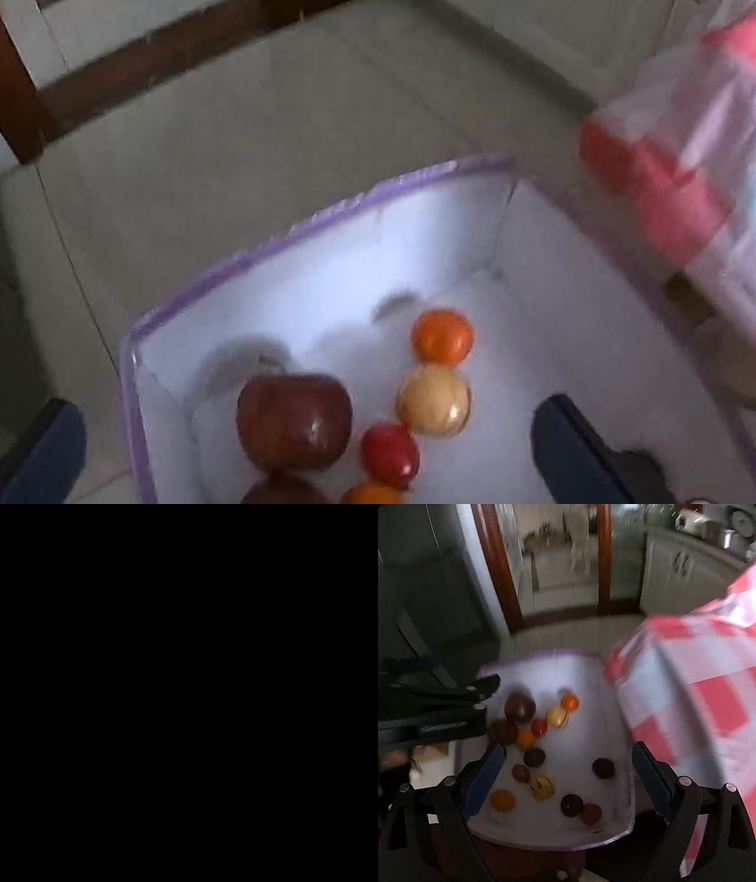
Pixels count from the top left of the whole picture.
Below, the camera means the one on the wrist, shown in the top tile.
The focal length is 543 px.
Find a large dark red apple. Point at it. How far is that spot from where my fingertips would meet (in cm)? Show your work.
Where the fingertips would meet: at (310, 393), depth ≈ 13.1 cm
Large dark red apple: at (293, 422), depth ≈ 26.6 cm
Ahead = object depth - fingertip depth = 26.6 - 13.1 = 13.5 cm
Right of the fingertips ≈ -0.9 cm
Down from the fingertips ≈ 5.2 cm
Straight-line distance = √(ahead² + right² + down²) = √(13.5² + (-0.9)² + 5.2²) = 14.5 cm
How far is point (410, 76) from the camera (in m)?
1.174
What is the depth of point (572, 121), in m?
1.052
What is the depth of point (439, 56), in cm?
120.5
